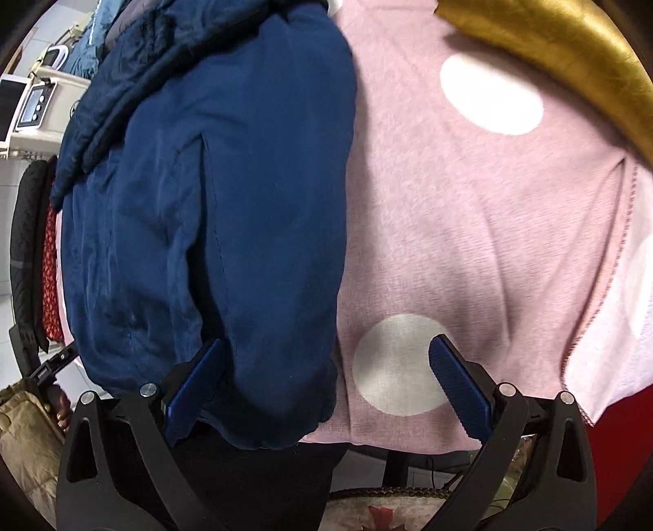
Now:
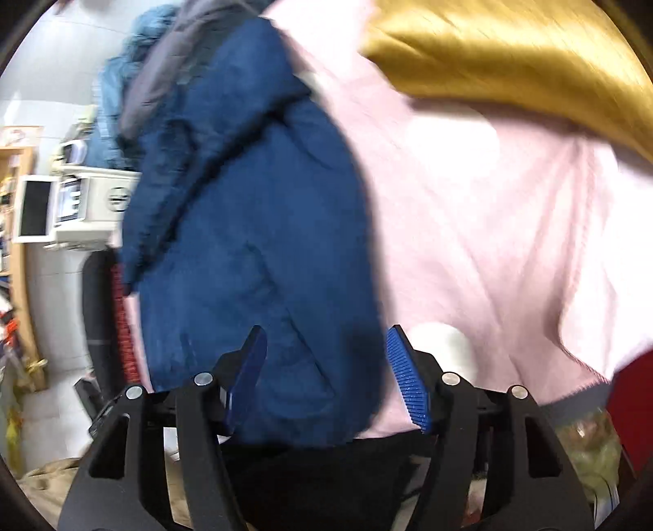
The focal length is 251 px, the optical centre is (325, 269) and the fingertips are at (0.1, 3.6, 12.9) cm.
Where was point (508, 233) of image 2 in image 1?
[542, 216]
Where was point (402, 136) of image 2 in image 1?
[427, 66]
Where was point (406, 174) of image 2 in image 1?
[423, 104]
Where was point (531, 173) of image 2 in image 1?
[574, 160]
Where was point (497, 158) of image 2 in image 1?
[539, 128]
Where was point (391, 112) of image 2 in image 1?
[419, 41]
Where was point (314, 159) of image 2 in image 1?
[311, 57]
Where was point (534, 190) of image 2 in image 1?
[576, 179]
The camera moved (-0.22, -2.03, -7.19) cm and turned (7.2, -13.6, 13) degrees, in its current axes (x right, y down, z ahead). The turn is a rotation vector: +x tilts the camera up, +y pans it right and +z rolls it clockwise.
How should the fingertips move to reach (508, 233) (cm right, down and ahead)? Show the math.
Match in image 1: (542, 216)
Lens distortion: too large to triangulate
Depth ≈ 14.2 cm
Right of the camera ≈ 12.9 cm
Down from the camera ≈ -2.5 cm
Offset = (right, down, depth) - fingertips = (12.9, -2.5, 14.2) - (0.1, 3.6, 12.9) = (12.8, -6.1, 1.3) cm
Between the fingers? no
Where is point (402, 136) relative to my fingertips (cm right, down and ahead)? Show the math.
Match in image 1: (427, 66)
Lens distortion: too large to triangulate
Depth ≈ 18.8 cm
Right of the camera ≈ 6.6 cm
Down from the camera ≈ -11.5 cm
Offset = (right, down, depth) - fingertips = (6.6, -11.5, 18.8) - (0.1, 3.6, 12.9) = (6.5, -15.1, 5.9) cm
Between the fingers? no
